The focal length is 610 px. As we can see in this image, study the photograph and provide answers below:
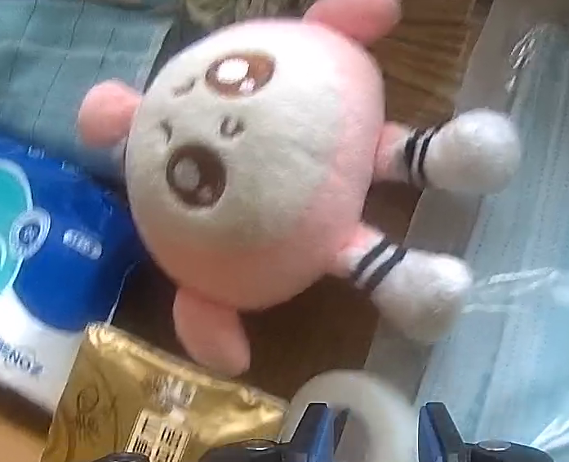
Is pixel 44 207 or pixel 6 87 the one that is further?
pixel 6 87

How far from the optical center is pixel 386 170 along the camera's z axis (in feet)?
0.598

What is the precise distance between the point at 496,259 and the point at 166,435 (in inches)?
4.52

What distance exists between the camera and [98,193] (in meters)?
0.223

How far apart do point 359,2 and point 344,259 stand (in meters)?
0.082

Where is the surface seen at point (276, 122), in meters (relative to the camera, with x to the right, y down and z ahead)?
(-0.003, -0.029, 0.165)

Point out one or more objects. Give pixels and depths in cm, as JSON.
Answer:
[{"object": "white tape roll", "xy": [357, 451], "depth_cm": 18.1}]

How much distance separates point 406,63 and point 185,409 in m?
0.145

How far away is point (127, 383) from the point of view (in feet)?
0.601

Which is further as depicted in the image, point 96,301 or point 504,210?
point 96,301

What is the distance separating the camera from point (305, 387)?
0.195m

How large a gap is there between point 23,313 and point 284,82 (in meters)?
0.126

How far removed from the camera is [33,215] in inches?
8.90

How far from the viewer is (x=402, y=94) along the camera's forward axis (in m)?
0.218

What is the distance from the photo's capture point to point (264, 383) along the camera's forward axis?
199 mm

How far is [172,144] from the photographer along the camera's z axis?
0.562 feet

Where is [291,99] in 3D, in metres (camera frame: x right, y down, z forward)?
(0.001, -0.036, 0.166)

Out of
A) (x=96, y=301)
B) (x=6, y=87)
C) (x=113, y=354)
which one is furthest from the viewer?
(x=6, y=87)
